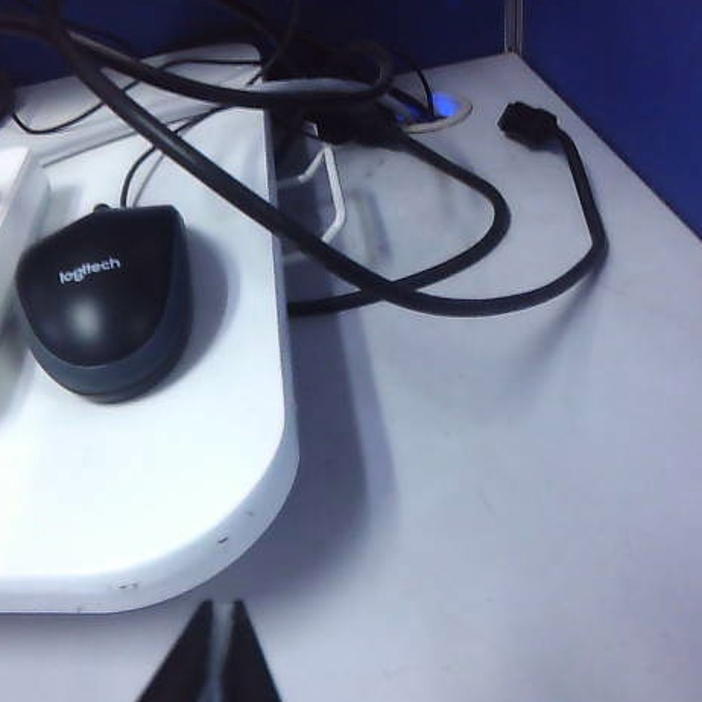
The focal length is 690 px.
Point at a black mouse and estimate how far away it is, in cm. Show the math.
Pixel: (102, 286)
Edges: (22, 315), (191, 293)
Size in pixels = sqrt((191 - 22)^2 + (315 - 293)^2) = 170 px
Physical size ≈ 5.5 cm
Depth = focal length * physical size / size in pixels = 690 * 5.5 / 170 = 22.3 cm
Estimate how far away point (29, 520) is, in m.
0.193
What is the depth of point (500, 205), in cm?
38.4
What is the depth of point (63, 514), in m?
0.192
